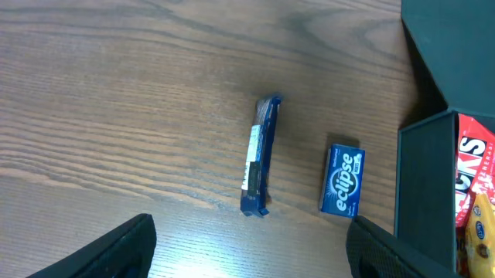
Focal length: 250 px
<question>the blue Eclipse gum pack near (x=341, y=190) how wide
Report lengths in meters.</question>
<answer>About 0.039 m.</answer>
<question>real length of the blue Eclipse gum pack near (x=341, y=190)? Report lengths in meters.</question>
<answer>I'd say 0.076 m.</answer>
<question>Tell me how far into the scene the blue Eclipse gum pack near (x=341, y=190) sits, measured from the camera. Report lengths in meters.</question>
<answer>0.271 m, roughly.</answer>
